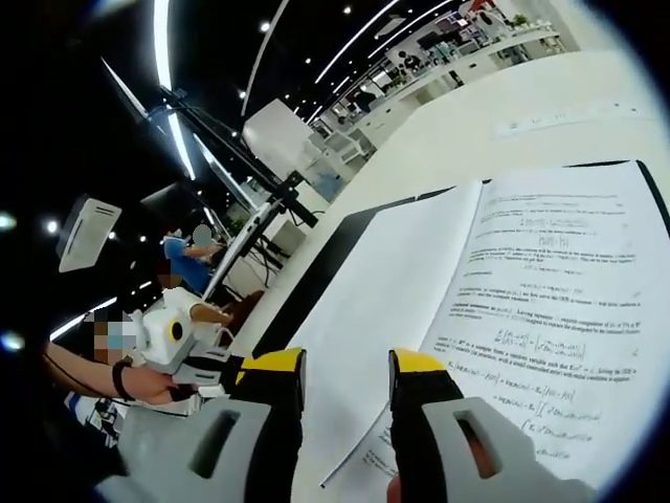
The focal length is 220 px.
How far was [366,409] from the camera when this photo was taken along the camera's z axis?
12.5 cm

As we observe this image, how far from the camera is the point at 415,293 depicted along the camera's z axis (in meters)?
0.171

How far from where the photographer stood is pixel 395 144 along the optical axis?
1.922 feet

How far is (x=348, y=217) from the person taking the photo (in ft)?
1.420

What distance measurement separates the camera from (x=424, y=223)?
8.93 inches

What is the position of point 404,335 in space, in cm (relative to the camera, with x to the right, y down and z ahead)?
(4.4, 5.8, 15.0)

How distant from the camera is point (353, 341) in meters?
0.188

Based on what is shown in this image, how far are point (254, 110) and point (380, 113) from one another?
3.203m

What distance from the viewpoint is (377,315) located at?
0.188 m

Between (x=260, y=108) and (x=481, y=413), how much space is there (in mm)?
5327

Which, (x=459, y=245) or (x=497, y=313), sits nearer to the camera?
(x=497, y=313)

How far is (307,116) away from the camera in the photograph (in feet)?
14.997

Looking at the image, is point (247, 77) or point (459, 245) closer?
point (459, 245)

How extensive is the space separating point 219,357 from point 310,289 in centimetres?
17.1

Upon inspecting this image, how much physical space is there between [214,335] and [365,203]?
4.557 ft

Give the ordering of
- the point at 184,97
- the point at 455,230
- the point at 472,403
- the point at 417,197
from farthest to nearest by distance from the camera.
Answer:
the point at 184,97, the point at 417,197, the point at 455,230, the point at 472,403

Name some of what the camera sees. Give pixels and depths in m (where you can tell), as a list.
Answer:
- blank page [387,284]: 0.207 m
- printed page [565,272]

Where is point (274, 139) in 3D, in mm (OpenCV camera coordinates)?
(-1360, -2294, 3785)
